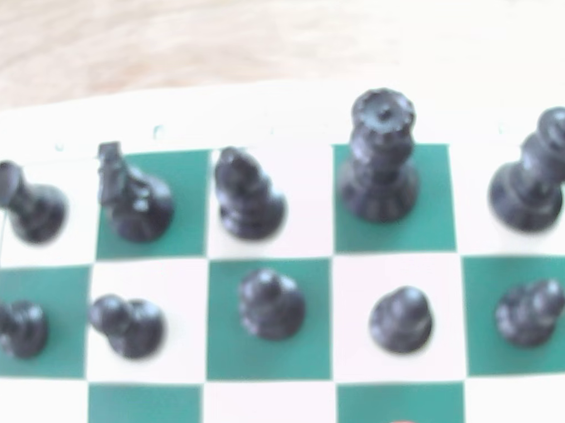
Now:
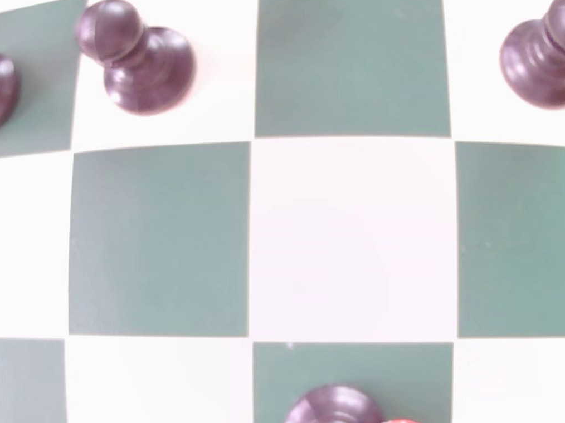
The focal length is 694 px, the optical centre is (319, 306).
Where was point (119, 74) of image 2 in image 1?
[118, 341]
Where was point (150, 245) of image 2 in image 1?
out of view
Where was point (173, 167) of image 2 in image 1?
[154, 398]
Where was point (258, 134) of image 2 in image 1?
[208, 378]
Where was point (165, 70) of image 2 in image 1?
[147, 333]
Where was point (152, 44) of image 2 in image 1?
[137, 316]
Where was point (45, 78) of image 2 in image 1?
[65, 324]
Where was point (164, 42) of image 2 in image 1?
[145, 313]
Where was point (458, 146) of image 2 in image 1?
[338, 386]
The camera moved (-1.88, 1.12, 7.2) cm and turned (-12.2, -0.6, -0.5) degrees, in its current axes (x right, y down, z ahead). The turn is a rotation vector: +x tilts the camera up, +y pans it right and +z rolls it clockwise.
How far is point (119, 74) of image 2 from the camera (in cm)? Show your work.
Match in image 1: (118, 341)
Lens distortion: too large to triangulate
Depth by eye ≈ 11.8 cm
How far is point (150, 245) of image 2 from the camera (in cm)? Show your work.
Match in image 1: out of view, so can't triangulate
Depth by eye ≈ 12.8 cm
